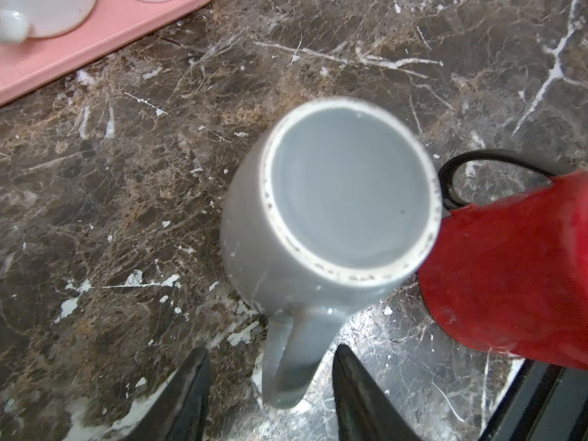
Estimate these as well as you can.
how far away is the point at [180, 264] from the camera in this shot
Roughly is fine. 15 cm
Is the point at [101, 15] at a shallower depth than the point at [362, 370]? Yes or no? no
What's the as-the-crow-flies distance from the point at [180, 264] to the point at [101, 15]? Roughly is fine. 19 cm
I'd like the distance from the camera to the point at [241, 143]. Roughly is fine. 18 cm
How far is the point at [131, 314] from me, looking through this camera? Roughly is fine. 13 cm
